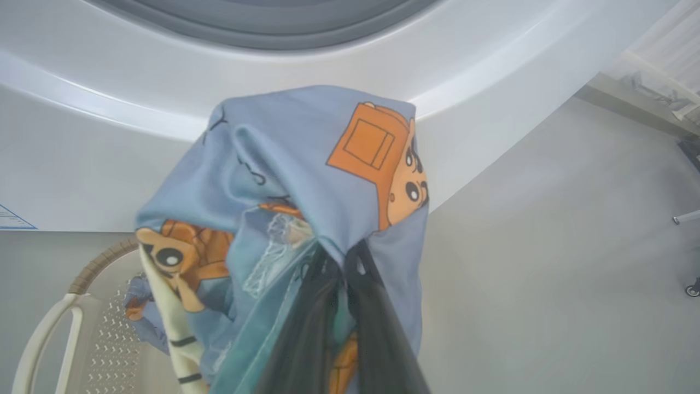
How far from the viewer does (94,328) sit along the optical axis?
0.773 feet

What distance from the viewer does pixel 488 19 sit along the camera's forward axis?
0.579ft

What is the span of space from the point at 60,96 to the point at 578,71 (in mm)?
375

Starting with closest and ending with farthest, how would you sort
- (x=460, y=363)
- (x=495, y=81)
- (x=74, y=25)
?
(x=74, y=25)
(x=495, y=81)
(x=460, y=363)

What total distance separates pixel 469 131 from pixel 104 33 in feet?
0.918

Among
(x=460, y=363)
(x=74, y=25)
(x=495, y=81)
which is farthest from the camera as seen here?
(x=460, y=363)

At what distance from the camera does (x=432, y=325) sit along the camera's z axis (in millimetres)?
477

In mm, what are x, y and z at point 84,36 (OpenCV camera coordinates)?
(-167, -108, 157)

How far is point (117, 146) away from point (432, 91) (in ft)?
0.877

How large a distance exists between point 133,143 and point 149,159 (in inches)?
0.88

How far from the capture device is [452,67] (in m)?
0.205

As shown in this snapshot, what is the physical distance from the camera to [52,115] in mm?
179

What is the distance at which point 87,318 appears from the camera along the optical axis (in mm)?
228

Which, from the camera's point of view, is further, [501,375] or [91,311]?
[501,375]

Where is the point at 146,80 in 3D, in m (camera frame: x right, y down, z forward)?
(-0.147, -0.093, 0.188)

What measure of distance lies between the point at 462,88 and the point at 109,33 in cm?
25.2

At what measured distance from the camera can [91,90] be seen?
181 mm

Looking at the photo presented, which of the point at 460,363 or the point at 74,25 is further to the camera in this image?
the point at 460,363

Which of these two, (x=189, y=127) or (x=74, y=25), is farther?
(x=189, y=127)

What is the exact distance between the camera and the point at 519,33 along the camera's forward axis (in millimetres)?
184

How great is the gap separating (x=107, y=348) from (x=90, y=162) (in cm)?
18.0

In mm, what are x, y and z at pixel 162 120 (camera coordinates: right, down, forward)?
(-149, -70, 207)

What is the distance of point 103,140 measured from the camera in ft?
0.676
